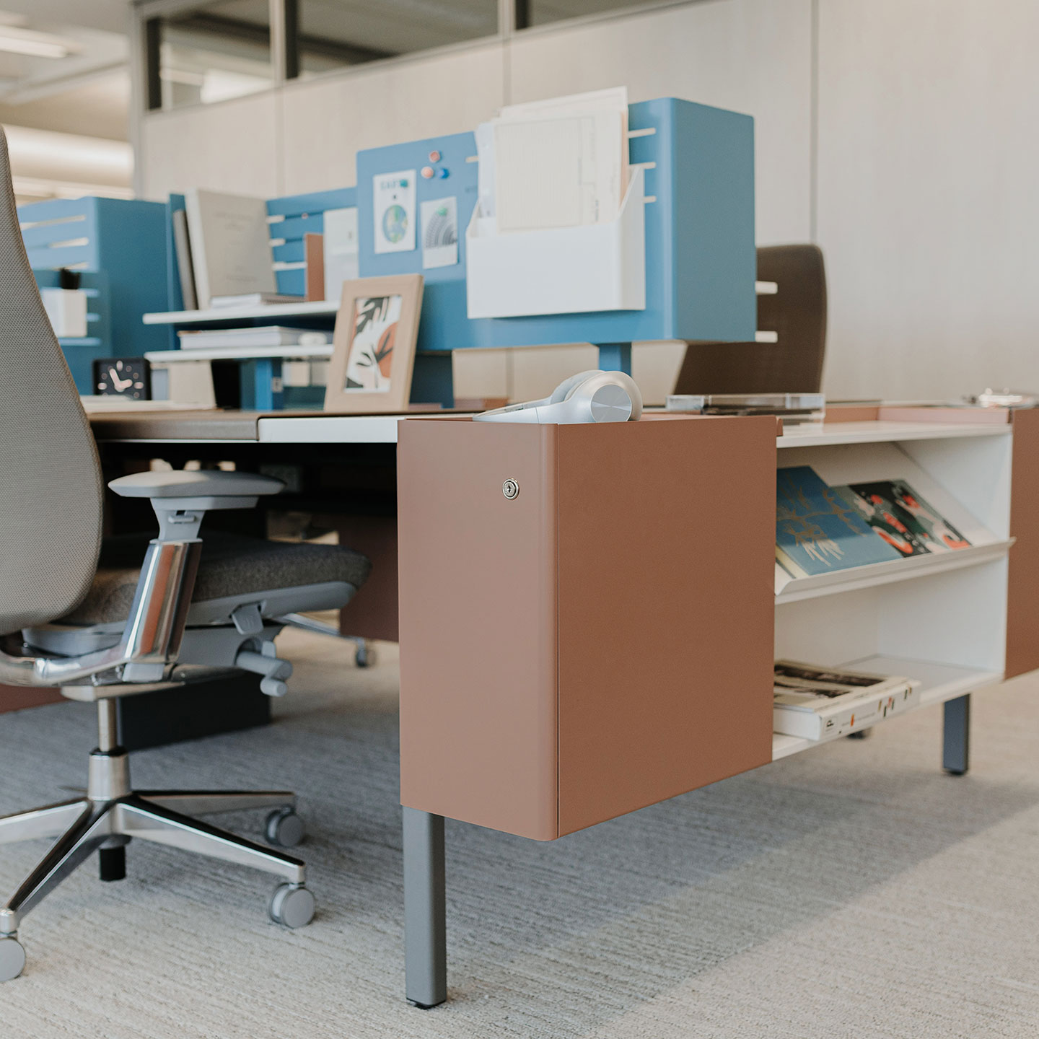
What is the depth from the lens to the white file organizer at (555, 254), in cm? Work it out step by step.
Edges: (466, 242), (645, 242)
Real span across the view ≈ 29.2 cm
Apparent span = 645 - 466 = 179 px
Focal length ≈ 1190 px
Distance = focal length · real span / apparent span = 1190 · 29.2 / 179 = 194.1 cm
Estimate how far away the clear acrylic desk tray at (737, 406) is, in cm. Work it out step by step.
Edges: (665, 408), (824, 408)
Real span across the view ≈ 25.1 cm
Apparent span = 824 - 665 = 159 px
Distance = focal length · real span / apparent span = 1190 · 25.1 / 159 = 187.9 cm
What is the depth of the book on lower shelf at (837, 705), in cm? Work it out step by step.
Edges: (773, 679), (918, 700)
Real span across the view ≈ 23.0 cm
Apparent span = √((918 - 773)² + (700 - 679)²) = 147 px
Distance = focal length · real span / apparent span = 1190 · 23.0 / 147 = 186.2 cm
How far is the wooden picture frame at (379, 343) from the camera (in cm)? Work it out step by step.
Edges: (383, 276), (365, 412)
Real span across the view ≈ 24.9 cm
Apparent span = √((383 - 365)² + (412 - 276)²) = 137 px
Distance = focal length · real span / apparent span = 1190 · 24.9 / 137 = 216.3 cm
